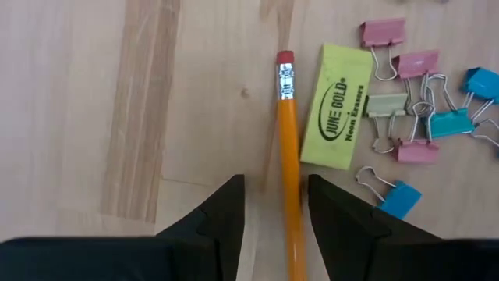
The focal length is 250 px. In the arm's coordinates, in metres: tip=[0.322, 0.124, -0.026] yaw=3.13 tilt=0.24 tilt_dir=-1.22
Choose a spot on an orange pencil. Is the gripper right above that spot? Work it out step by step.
Orange pencil: pixel (290, 163)
Spot straight below the gripper: (274, 185)
Offset right in the image ≈ 0.005 m
Offset up in the image ≈ 0.013 m
Image right, in the arm's axes = (cos(yaw), sin(yaw)) = (cos(3.13), sin(3.13)) = (-1.000, 0.012)
Image up, in the arm's axes = (-sin(yaw), cos(yaw)) = (-0.012, -1.000)
Move = offset right × image right + offset up × image up = 0.005 × (-1.000, 0.012) + 0.013 × (-0.012, -1.000) = (-0.005, -0.013) m
New position = tip + move = (0.322, 0.124) + (-0.005, -0.013) = (0.317, 0.111) m
Length of the move = √((-0.005)² + (-0.013)²) = 0.014 m
Lined up (within 0.02 m)? 0.014 < 0.02, so yes
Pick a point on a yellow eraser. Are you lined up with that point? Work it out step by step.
Yellow eraser: pixel (336, 105)
Spot straight below the gripper: (274, 185)
Offset right in the image ≈ 0.022 m
Offset up in the image ≈ 0.034 m
Image right, in the arm's axes = (cos(yaw), sin(yaw)) = (cos(3.13), sin(3.13)) = (-1.000, 0.012)
Image up, in the arm's axes = (-sin(yaw), cos(yaw)) = (-0.012, -1.000)
Move = offset right × image right + offset up × image up = 0.022 × (-1.000, 0.012) + 0.034 × (-0.012, -1.000) = (-0.022, -0.034) m
New position = tip + move = (0.322, 0.124) + (-0.022, -0.034) = (0.300, 0.090) m
Length of the move = √((-0.022)² + (-0.034)²) = 0.040 m
Lined up (within 0.02 m)? 0.040 ≥ 0.02, so no
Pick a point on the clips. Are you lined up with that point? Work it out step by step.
Clips: pixel (448, 123)
Spot straight below the gripper: (274, 185)
Offset right in the image ≈ 0.061 m
Offset up in the image ≈ 0.028 m
Image right, in the arm's axes = (cos(yaw), sin(yaw)) = (cos(3.13), sin(3.13)) = (-1.000, 0.012)
Image up, in the arm's axes = (-sin(yaw), cos(yaw)) = (-0.012, -1.000)
Move = offset right × image right + offset up × image up = 0.061 × (-1.000, 0.012) + 0.028 × (-0.012, -1.000) = (-0.061, -0.027) m
New position = tip + move = (0.322, 0.124) + (-0.061, -0.027) = (0.261, 0.097) m
Length of the move = √((-0.061)² + (-0.027)²) = 0.067 m
Lined up (within 0.02 m)? 0.067 ≥ 0.02, so no
